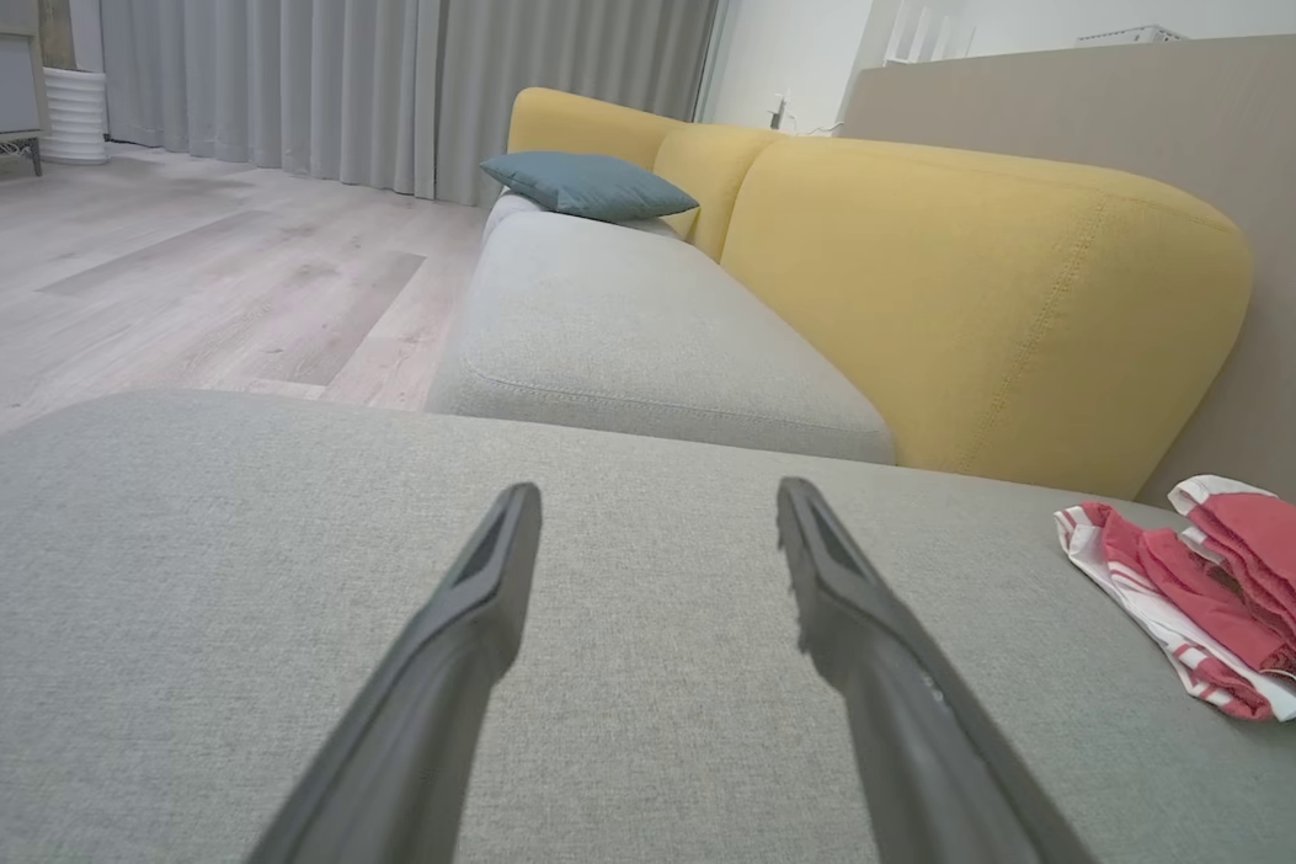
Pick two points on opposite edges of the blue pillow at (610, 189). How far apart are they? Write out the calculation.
Physical size ~ 65.6 cm
Endpoints: (481, 164), (696, 206)
Size in the image = sqrt((696 - 481)**2 + (206 - 164)**2) = 219 px
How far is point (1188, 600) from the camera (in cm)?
37.0
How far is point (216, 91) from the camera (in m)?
2.982
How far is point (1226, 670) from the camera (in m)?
0.325
